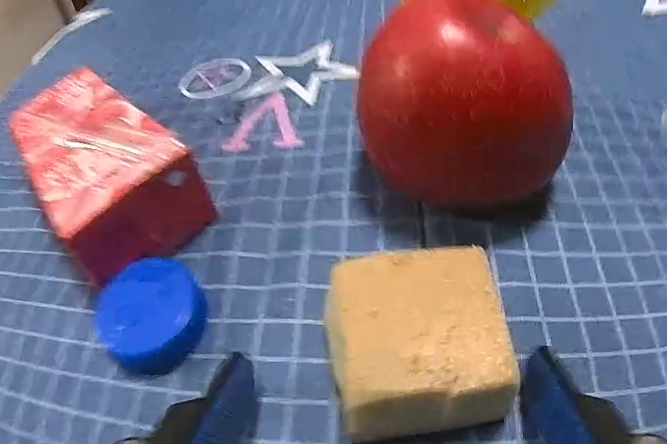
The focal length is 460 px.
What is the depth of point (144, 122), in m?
0.14
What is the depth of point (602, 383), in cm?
11.4
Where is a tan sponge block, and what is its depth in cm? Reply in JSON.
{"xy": [421, 342], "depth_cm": 10.1}
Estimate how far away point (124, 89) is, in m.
0.22
